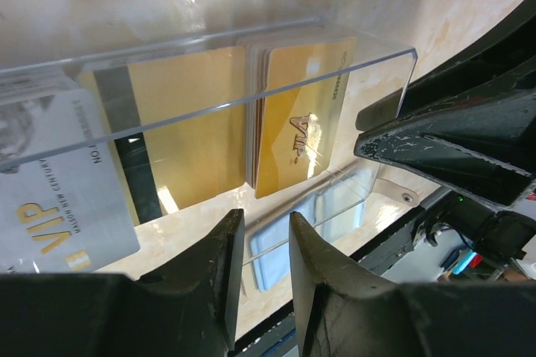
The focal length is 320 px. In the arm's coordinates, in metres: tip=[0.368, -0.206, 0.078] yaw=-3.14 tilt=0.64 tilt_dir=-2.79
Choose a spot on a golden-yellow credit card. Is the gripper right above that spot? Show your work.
Golden-yellow credit card: pixel (299, 118)
Where the gripper would land: (212, 167)
Gap right in the image ≈ 0.044 m
Gap up in the image ≈ 0.026 m
Image right, in the arm's axes = (cos(yaw), sin(yaw)) = (cos(-3.14), sin(-3.14)) = (-1.000, -0.002)
Image up, in the arm's axes = (-sin(yaw), cos(yaw)) = (0.002, -1.000)
Move = gap right × image right + gap up × image up = 0.044 × (-1.000, -0.002) + 0.026 × (0.002, -1.000) = (-0.044, -0.026) m
Goal = tip + move = (0.368, -0.206) + (-0.044, -0.026) = (0.324, -0.232) m
Distance to move = √((-0.044)² + (-0.026)²) = 0.051 m
Lined up (within 0.02 m)? 0.051 ≥ 0.02, so no
